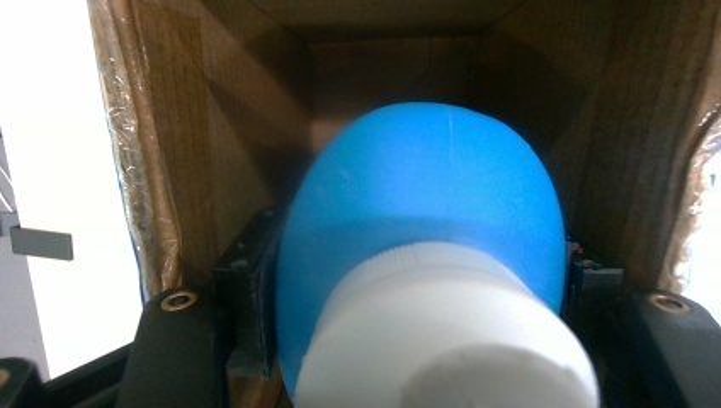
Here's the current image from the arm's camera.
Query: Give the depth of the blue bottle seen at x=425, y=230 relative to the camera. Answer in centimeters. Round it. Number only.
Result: 7
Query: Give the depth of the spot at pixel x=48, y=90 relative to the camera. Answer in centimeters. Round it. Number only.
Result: 23
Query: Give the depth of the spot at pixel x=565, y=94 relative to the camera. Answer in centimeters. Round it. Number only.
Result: 10
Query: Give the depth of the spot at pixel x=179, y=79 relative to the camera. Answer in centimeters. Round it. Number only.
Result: 7
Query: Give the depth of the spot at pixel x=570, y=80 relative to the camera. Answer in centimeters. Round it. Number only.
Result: 10
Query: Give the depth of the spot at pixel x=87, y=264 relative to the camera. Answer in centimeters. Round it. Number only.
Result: 26
